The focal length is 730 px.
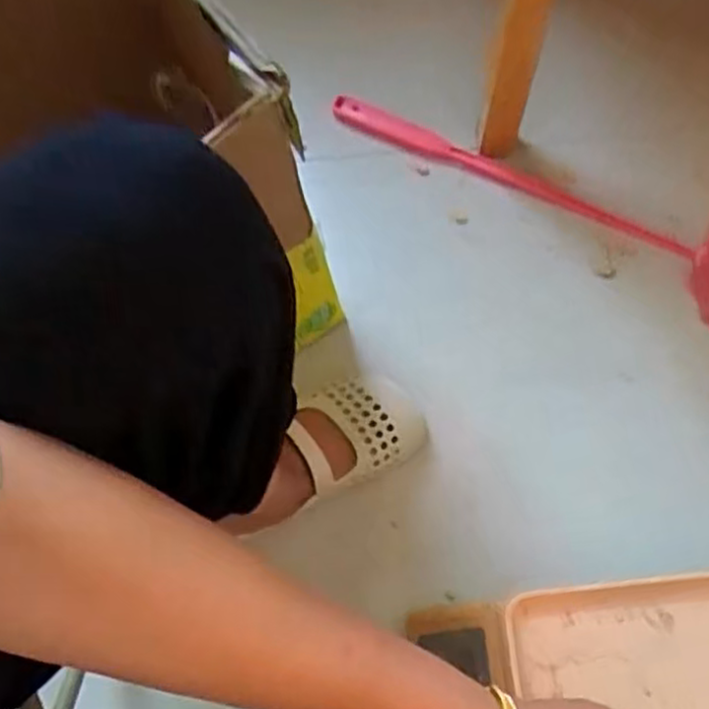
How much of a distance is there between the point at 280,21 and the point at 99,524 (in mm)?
1002

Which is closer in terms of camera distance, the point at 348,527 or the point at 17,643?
the point at 17,643

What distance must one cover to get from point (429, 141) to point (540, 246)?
17.0 cm

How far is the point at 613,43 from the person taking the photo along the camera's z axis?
27.89 inches

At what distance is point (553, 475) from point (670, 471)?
105mm

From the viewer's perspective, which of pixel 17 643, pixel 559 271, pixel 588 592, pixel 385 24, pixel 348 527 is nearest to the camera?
pixel 17 643

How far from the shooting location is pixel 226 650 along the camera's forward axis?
26.8cm

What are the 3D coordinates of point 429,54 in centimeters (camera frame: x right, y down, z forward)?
(11.0, -42.1, 109.9)

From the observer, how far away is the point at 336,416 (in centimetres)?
65.6

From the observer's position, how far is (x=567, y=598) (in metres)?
0.493

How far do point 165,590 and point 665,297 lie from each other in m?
0.583

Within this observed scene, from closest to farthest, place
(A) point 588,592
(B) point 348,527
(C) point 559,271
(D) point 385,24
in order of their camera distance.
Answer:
(A) point 588,592 → (B) point 348,527 → (C) point 559,271 → (D) point 385,24

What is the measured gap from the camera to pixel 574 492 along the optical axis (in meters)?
0.653

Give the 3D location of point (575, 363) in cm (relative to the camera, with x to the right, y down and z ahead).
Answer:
(21.0, 1.0, 68.2)

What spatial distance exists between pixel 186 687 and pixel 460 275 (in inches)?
21.02

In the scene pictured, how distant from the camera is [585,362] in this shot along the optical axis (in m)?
0.682

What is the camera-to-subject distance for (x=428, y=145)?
805 mm

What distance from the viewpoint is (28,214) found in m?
0.274

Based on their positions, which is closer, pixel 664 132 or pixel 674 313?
pixel 674 313

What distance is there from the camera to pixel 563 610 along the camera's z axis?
493 millimetres

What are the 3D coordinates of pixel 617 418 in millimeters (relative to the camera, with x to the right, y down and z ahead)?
(245, 60, 659)

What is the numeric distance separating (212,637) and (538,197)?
62.9 centimetres

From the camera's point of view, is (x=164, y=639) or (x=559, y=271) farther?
(x=559, y=271)
